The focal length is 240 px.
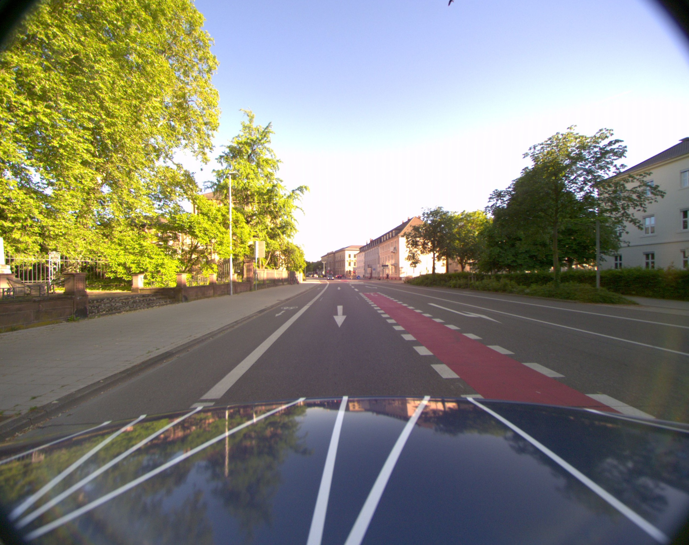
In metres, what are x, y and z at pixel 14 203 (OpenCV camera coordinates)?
(-19.90, -4.26, 14.53)

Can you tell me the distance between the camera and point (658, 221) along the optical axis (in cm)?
2624

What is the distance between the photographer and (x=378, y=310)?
10712mm

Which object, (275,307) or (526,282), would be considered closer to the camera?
(275,307)

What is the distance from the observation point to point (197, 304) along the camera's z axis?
41.5 feet

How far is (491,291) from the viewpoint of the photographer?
2020 cm

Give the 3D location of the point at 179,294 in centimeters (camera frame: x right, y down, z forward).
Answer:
(-839, 97, 1221)

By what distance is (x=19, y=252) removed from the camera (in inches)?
654

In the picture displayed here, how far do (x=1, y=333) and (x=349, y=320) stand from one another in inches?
350

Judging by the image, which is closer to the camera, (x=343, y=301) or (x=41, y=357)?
(x=41, y=357)

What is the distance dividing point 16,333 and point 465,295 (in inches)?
812

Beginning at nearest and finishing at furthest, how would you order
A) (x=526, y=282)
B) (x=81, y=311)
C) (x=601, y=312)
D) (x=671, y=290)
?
(x=81, y=311)
(x=601, y=312)
(x=671, y=290)
(x=526, y=282)

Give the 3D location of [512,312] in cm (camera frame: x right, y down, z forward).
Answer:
(695, 153, 1008)

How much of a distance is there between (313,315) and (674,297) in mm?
19890

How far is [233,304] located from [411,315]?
9315mm

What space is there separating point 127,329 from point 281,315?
15.7ft

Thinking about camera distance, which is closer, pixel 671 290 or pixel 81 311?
pixel 81 311

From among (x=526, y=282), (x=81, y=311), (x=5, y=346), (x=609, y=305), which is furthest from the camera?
(x=526, y=282)

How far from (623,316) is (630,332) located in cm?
396

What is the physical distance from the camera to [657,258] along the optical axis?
26325 millimetres

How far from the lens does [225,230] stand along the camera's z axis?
1780 centimetres

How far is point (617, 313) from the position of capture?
9.98 meters

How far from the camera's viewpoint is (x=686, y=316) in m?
9.35
